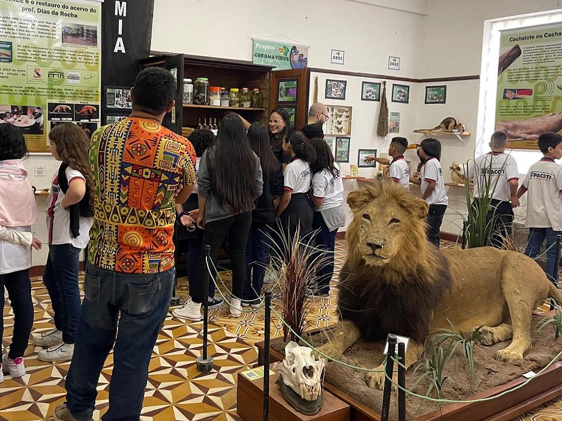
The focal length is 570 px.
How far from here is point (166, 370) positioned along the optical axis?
3671 mm

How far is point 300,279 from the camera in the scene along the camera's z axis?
3118mm

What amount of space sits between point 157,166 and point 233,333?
232cm

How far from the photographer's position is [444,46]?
8.58m

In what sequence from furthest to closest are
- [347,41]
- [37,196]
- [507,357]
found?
[347,41] → [37,196] → [507,357]

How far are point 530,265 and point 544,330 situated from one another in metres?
0.50

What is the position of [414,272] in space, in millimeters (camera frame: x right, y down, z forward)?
(672, 312, 2948)

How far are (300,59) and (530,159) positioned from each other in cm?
341

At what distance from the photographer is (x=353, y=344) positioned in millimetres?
3169

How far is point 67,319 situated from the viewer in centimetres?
370

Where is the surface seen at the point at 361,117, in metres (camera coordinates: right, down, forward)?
(1.16, -1.34, 8.33)

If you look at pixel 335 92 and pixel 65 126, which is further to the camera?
pixel 335 92

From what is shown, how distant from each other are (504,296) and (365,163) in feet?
16.7

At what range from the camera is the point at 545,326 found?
12.5 ft

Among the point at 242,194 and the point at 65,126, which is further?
the point at 242,194

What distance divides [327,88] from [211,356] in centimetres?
487

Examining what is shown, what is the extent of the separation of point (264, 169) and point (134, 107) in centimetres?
253

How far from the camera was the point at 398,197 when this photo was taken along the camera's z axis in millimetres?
2939

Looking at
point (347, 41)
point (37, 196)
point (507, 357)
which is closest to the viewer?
point (507, 357)

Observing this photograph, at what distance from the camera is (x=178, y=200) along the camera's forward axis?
2.62m

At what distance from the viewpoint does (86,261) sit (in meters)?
2.62

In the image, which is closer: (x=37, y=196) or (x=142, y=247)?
(x=142, y=247)

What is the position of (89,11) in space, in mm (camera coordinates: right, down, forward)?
(-1925, -1995, 5627)
